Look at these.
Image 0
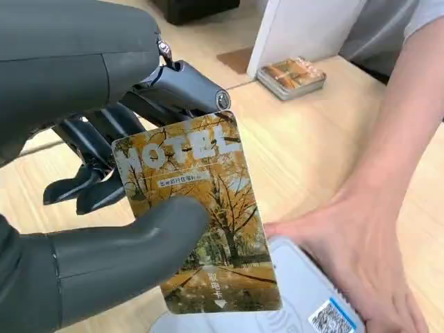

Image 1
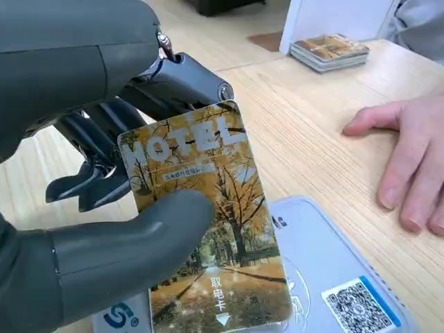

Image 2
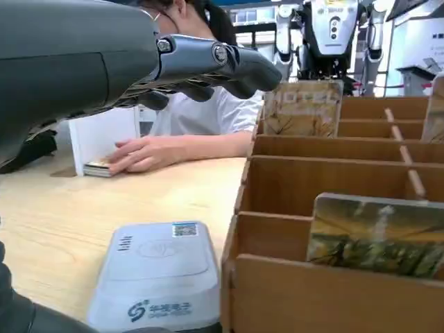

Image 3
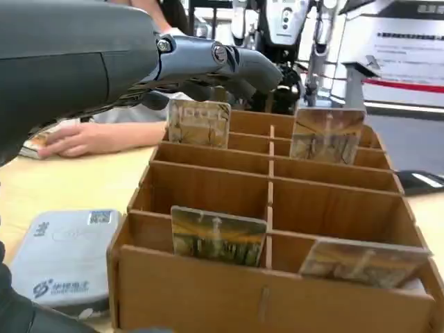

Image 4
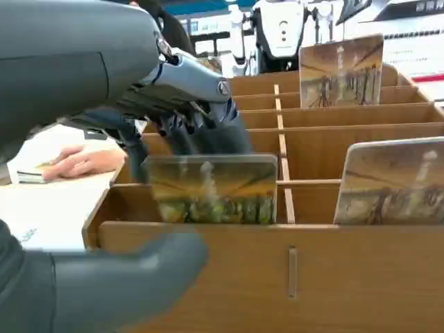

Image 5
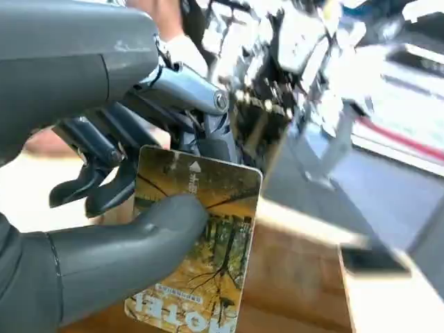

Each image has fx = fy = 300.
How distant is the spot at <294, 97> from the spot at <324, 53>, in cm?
I get 30.6 cm.
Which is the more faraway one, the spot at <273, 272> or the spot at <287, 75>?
The spot at <287, 75>, it's more distant.
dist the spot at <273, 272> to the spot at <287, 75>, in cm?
Around 176.8 cm, point to point.
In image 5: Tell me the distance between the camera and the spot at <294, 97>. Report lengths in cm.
Roughly 190.0 cm.
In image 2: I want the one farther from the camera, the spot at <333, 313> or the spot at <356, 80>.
The spot at <356, 80> lies farther out.
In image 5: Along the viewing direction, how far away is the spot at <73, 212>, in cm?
37.2 cm or so.
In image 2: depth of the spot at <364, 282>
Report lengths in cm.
The depth is 13.2 cm.
